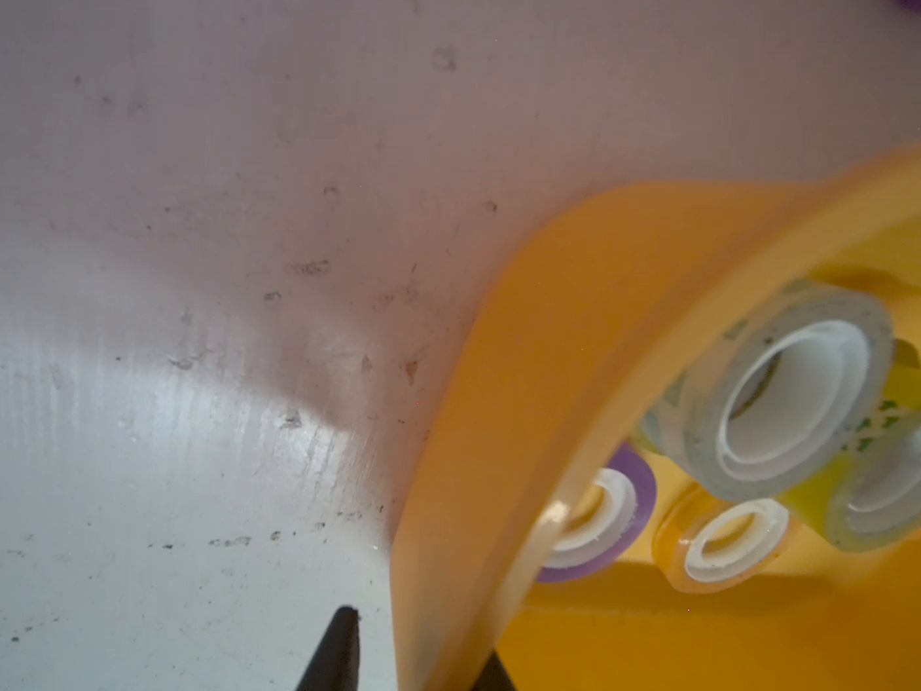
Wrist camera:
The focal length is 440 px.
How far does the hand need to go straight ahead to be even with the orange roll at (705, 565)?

2.3 inches

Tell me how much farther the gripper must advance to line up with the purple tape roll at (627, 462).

1.9 inches

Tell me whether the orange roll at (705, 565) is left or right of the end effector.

right

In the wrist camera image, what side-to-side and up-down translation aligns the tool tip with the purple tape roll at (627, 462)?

right: 2.8 inches / up: 0.3 inches

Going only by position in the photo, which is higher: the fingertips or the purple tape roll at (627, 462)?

the purple tape roll at (627, 462)

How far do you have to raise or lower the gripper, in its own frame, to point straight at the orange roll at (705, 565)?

down: 1.8 inches

